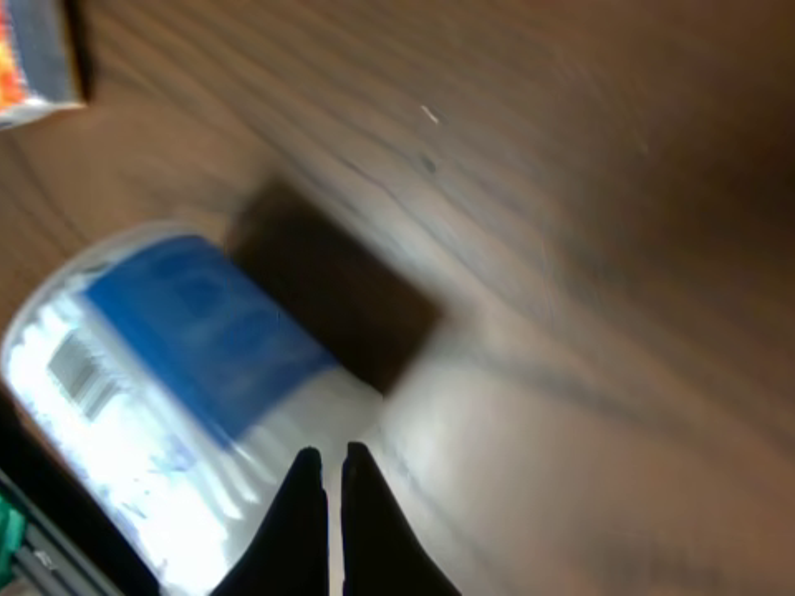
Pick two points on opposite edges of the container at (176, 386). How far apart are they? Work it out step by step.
True span ≈ 7.0 cm
Edges: (83, 482), (266, 294)
Span in pixels = √((266 - 83)² + (482 - 294)²) = 262 px
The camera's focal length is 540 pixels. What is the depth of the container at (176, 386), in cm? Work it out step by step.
Distance = focal length × true span / span in pixels = 540 × 7.0 / 262 = 14.4 cm
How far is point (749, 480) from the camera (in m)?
0.135
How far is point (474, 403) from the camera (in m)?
0.164
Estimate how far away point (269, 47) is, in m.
0.168
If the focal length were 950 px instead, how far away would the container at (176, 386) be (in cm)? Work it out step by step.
Distance = focal length × true span / span in pixels = 950 × 7.0 / 262 = 25.4 cm
